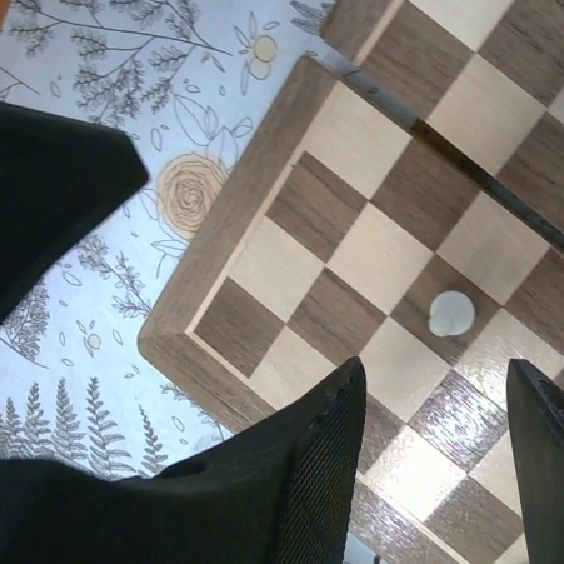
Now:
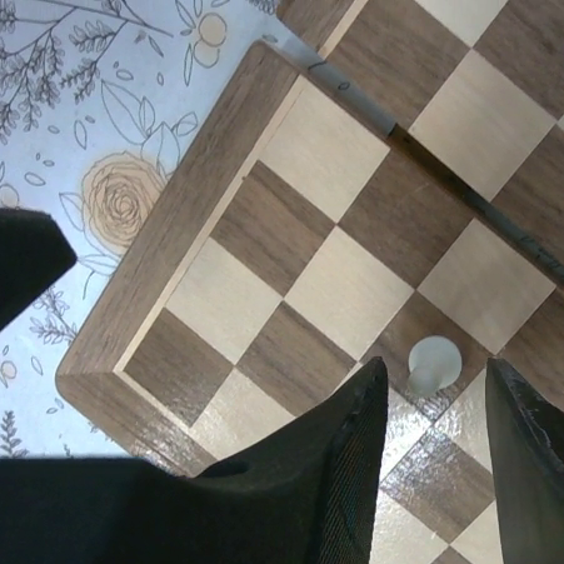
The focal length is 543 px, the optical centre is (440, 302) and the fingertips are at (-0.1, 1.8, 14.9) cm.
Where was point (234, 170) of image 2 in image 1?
[285, 160]
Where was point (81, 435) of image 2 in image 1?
[154, 396]
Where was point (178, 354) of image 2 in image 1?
[238, 315]
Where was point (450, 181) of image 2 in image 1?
[462, 162]
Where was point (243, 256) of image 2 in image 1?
[292, 231]
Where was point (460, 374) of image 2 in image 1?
[473, 323]
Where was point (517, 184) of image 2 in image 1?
[516, 161]
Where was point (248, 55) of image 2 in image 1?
[295, 67]
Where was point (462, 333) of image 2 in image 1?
[475, 288]
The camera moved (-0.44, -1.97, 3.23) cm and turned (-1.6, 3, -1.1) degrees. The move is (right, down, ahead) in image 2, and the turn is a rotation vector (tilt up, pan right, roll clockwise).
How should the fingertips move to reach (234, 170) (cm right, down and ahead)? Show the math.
Same point in image 1: (285, 160)
Lens distortion: small
With the camera's turn undone = (285, 160) rotated by (1.6, -3, 1.1) degrees = (255, 138)
Shift in y = 138 − 170 = -32 px
Pixels from centre = 138 − 302 = -164 px
Depth = (focal length × move down − pixels from centre × move ahead) ÷ shift = (543 × (-1.97) − (-164) × 3.23) ÷ (-32) = (-1069.71 − (-529.72)) ÷ (-32) = -539.99 ÷ (-32) = 16.9 cm
Right of the camera = (x − centre x) × depth ÷ focal length = (234 − 440) × 16.9 ÷ 543 = -6.4 cm
Down from the camera = (y − centre y) × depth ÷ focal length = (170 − 302) × 16.9 ÷ 543 = -4.1 cm
From the fingertips = (right, down, depth) − fingertips = (-6.4, -4.1, 16.9) − (-0.1, 1.8, 14.9) = (-6.3, -5.9, 2.0) cm
Between the fingers? no
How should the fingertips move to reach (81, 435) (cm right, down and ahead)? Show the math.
Same point in image 1: (154, 396)
Lens distortion: small
With the camera's turn undone = (154, 396) rotated by (1.6, -3, 1.1) degrees = (116, 377)
Shift in y = 377 − 435 = -58 px
Pixels from centre = 377 − 302 = 75 px
Depth = (focal length × move down − pixels from centre × move ahead) ÷ shift = (543 × (-1.97) − 75 × 3.23) ÷ (-58) = (-1069.71 − 242.25) ÷ (-58) = -1311.96 ÷ (-58) = 22.6 cm
Right of the camera ≈ -15.1 cm
Down from the camera ≈ 5.6 cm
From the fingertips = (right, down, depth) − fingertips = (-15.1, 5.6, 22.6) − (-0.1, 1.8, 14.9) = (-15.0, 3.8, 7.7) cm
Between the fingers? no
